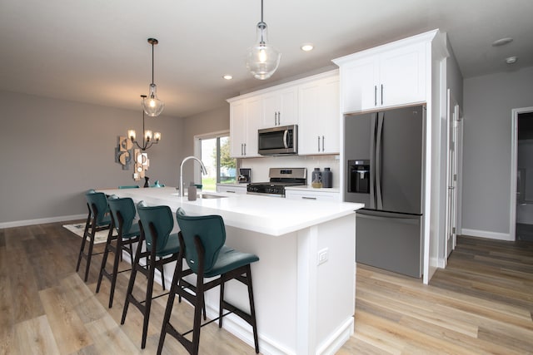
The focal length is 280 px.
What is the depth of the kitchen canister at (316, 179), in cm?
407.0
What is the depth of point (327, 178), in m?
3.97
